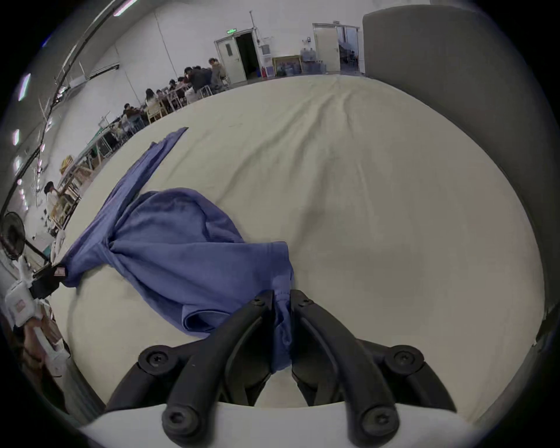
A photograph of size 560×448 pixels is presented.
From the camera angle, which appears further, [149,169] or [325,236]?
[149,169]

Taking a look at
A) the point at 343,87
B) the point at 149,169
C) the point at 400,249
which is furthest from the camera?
the point at 343,87

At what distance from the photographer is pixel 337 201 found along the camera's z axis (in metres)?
0.173

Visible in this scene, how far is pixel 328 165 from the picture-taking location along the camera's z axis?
0.685ft

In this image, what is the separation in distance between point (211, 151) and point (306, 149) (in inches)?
7.31

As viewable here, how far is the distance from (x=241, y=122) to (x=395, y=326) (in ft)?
1.531

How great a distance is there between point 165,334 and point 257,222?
15.8 cm

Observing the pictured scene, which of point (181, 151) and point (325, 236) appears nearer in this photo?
point (325, 236)

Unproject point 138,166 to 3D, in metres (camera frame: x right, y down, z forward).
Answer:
(-0.433, -0.176, 0.365)

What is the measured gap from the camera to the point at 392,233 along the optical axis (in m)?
0.142

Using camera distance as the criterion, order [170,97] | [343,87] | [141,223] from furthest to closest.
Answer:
[170,97] > [343,87] > [141,223]

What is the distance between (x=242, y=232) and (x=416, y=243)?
0.182 meters

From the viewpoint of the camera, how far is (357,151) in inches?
8.68

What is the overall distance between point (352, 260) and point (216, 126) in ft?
1.492

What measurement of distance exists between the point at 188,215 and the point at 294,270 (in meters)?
0.126

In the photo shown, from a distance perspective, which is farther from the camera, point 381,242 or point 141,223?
point 141,223

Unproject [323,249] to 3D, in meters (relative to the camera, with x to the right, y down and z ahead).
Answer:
(0.039, 0.023, 0.147)

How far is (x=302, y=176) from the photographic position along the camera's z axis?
20.4 centimetres

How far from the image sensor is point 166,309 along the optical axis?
12.7 centimetres

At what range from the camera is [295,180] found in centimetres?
20.1

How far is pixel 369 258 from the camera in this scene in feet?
0.439

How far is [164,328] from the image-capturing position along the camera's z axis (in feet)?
0.399

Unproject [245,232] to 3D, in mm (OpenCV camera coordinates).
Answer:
(-35, 8, 170)
